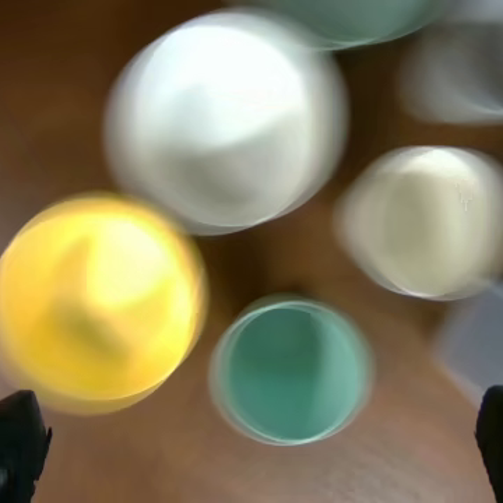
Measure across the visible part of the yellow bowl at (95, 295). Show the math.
Actual size ≈ 12.3 cm
Edge pixels: (8, 245), (179, 361)
Size in the image = √((179 - 8)² + (361 - 245)²) = 207 px
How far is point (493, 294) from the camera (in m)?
0.322
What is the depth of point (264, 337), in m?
0.288
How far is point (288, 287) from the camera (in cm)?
31.5
